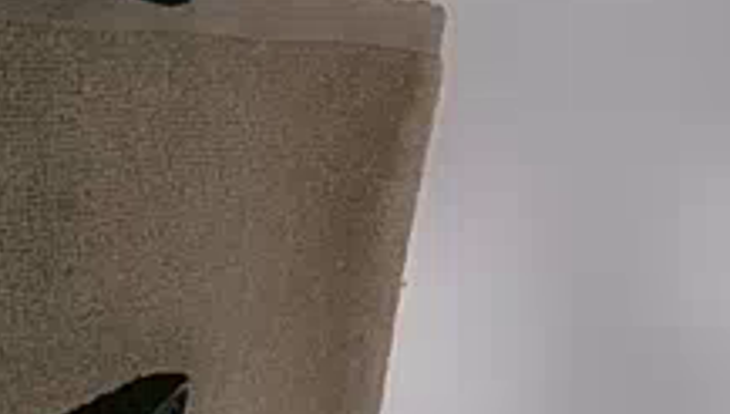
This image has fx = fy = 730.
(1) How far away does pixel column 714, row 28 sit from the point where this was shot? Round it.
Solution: Around 14 in.
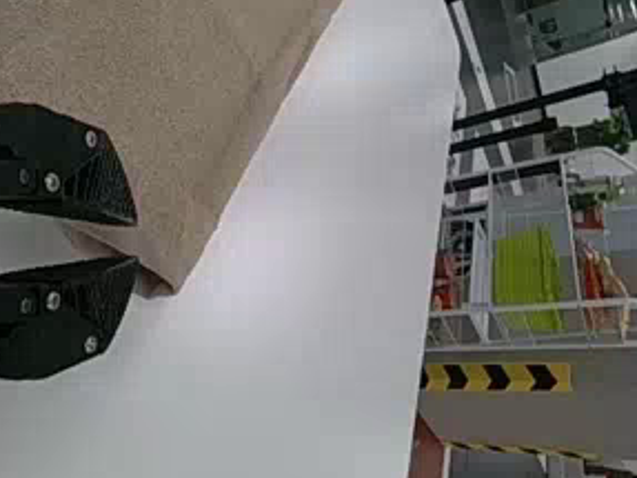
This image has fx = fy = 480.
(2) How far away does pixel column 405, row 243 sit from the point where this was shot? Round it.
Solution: Around 25 in.
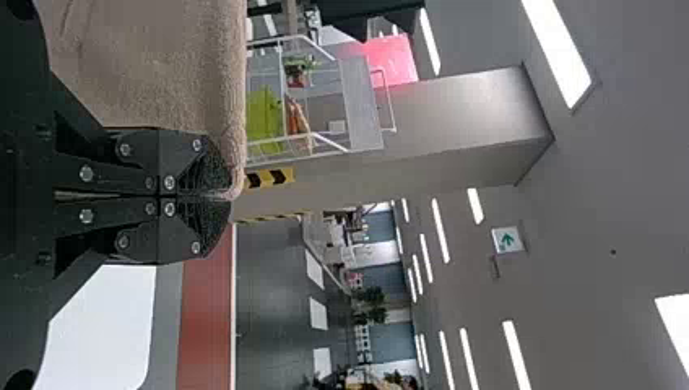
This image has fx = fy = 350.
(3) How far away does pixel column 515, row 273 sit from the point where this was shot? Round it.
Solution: Around 140 in.
